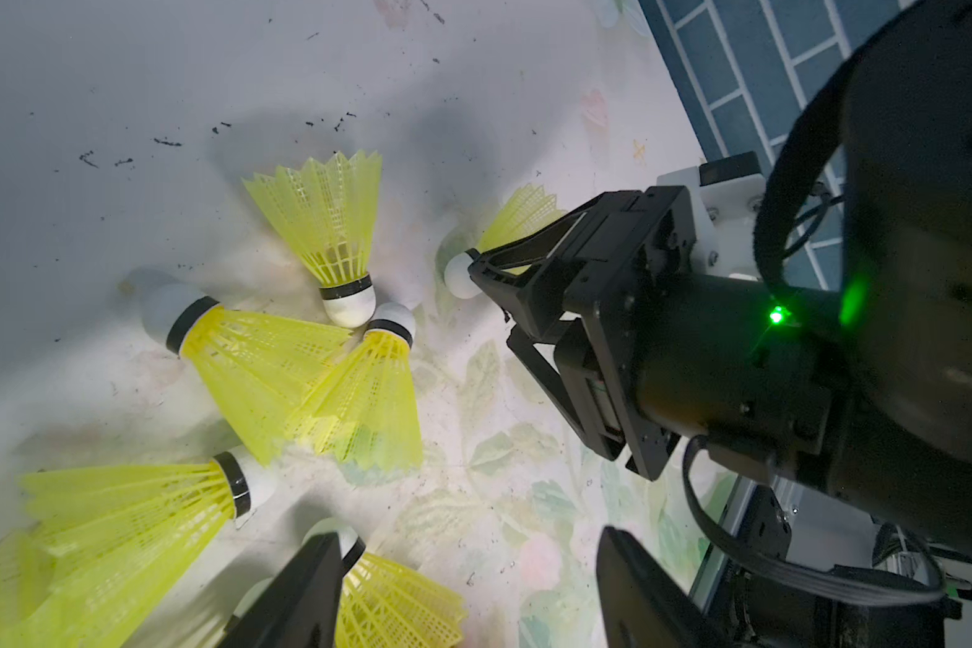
How far is the shuttlecock at (318, 203) from the tool's pointing line, up or down, in the wrist camera image? I need it in centimeters. No need to be exact. Around 4 cm up, I think.
By how much should the gripper move forward to bring its tips level with the shuttlecock at (318, 203)? I need it in centimeters. No need to be exact. Approximately 12 cm.
So is the shuttlecock at (318, 203) left of the fingers, or right of them? Going by the photo, left.
